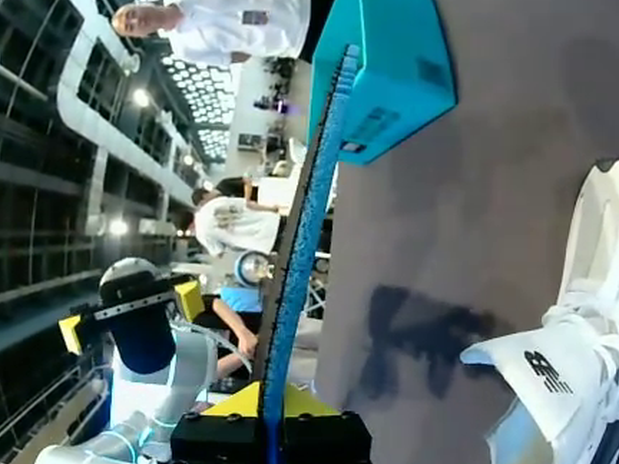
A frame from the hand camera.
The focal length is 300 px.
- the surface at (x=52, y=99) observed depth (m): 3.38
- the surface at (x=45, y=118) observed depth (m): 3.46
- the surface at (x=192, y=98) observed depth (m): 7.21
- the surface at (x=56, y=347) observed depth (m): 3.97
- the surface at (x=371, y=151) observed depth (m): 0.60
